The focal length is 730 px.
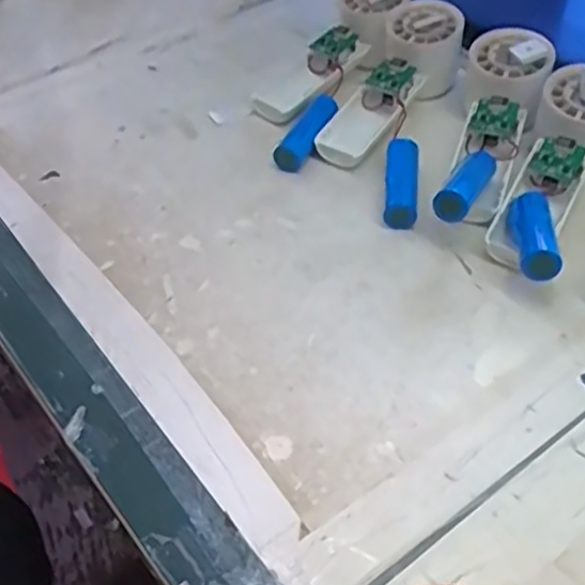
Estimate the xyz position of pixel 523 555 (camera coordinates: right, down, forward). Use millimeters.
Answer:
(104, 119, 330)

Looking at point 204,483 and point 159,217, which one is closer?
point 204,483

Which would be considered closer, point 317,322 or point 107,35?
point 317,322

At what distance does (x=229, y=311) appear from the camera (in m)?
0.44

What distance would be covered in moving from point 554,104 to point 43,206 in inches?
13.73

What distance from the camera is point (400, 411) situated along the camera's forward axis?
383 mm

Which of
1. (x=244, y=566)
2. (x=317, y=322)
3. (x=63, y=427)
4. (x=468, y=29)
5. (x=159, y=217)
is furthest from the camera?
(x=468, y=29)

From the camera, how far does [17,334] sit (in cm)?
42.6

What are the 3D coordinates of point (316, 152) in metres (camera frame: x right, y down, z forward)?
(0.016, -0.099, 0.523)

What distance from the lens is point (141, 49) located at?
0.63 m

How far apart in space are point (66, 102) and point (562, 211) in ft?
1.25

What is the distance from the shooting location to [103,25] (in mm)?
659

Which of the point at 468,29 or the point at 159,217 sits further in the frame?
the point at 468,29

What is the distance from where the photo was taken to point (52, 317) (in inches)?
17.46

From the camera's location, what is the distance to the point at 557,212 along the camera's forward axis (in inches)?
18.00

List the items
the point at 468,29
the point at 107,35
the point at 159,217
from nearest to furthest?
the point at 159,217, the point at 468,29, the point at 107,35

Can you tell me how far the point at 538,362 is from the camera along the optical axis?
1.331 feet

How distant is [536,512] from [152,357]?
8.33 inches

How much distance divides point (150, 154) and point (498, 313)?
0.27 meters

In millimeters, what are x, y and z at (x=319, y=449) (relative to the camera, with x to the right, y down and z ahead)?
(13, 79, 368)

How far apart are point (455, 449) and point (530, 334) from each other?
9.4 centimetres

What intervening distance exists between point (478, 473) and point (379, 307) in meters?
0.12

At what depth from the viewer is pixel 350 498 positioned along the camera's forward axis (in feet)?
1.15
